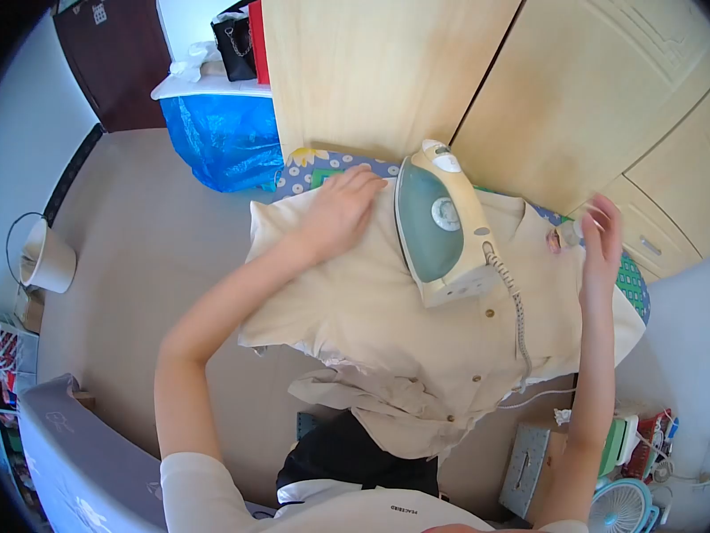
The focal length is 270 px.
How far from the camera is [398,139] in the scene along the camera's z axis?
1.316 feet

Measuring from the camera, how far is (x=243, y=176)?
76.6 cm

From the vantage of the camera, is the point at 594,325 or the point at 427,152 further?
the point at 427,152

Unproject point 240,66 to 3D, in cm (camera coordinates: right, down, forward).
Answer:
(-28.9, -48.6, 49.0)

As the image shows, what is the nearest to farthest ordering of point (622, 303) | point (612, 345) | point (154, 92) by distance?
point (612, 345), point (622, 303), point (154, 92)

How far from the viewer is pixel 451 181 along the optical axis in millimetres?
288

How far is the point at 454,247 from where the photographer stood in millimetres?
313

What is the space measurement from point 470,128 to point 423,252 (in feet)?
0.696

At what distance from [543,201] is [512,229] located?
11.6 centimetres

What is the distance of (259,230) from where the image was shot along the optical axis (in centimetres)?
34.4

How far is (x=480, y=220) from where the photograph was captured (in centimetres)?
27.4

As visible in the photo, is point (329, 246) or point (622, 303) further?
point (622, 303)

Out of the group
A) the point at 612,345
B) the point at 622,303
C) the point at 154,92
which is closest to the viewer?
the point at 612,345

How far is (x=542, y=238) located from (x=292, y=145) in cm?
48.6

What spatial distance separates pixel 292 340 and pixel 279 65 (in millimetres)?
375

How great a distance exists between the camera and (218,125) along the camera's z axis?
641 mm

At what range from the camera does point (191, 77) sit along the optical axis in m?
0.515

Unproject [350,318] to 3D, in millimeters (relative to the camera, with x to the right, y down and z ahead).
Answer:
(-5, 64, 328)

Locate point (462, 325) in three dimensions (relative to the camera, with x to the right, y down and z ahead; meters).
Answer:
(0.143, 0.078, 0.339)

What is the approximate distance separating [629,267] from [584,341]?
0.429 m

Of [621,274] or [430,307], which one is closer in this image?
[430,307]

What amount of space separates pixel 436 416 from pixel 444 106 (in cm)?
47.6

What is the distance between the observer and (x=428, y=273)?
1.055ft
